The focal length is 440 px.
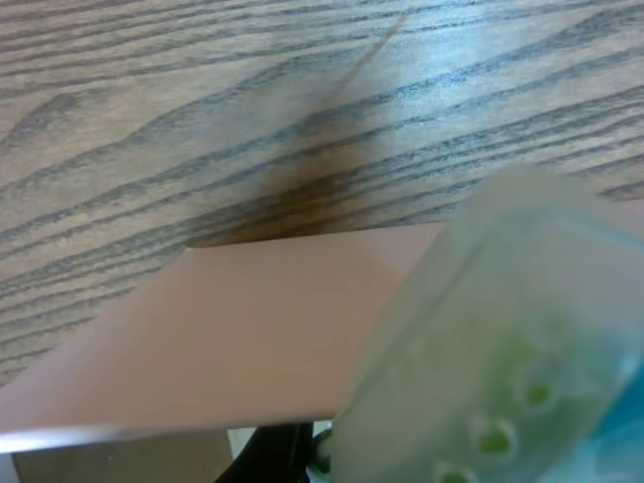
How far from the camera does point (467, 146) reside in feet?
0.478

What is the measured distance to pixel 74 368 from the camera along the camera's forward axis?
7.6 cm

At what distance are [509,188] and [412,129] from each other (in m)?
0.039

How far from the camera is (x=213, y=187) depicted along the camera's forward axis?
0.155 m

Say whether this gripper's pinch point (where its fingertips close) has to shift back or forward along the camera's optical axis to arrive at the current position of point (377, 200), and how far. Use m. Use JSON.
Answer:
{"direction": "forward", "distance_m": 0.057}

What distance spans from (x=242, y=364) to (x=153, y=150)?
10.6 centimetres

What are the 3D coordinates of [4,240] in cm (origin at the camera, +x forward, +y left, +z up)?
(16.5, 11.9, 0.0)

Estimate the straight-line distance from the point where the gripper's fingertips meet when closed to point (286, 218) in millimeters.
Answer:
75

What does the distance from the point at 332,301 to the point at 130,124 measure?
4.07 inches

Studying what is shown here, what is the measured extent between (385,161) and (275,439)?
0.106 meters

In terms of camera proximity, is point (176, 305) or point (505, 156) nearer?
point (176, 305)

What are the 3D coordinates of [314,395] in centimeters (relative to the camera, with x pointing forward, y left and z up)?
(6.4, 0.1, -2.2)

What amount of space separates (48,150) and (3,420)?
121 millimetres

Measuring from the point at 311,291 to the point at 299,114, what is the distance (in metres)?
0.071

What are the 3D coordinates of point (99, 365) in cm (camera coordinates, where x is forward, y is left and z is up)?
(7.7, 3.9, -2.2)

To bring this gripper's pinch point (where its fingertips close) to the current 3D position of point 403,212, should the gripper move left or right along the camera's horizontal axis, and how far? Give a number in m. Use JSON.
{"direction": "right", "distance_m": 0.027}

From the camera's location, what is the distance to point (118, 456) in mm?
100

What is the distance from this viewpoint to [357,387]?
0.215 ft

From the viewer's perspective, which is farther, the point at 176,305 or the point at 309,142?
the point at 309,142

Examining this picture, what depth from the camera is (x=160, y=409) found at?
6.2 centimetres

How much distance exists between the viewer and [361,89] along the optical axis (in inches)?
5.67

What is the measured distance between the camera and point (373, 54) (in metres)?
0.141

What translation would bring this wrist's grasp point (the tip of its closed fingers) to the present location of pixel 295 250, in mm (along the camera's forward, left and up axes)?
(45, 10, 31)

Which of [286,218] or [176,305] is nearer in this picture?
[176,305]

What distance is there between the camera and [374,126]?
146 millimetres
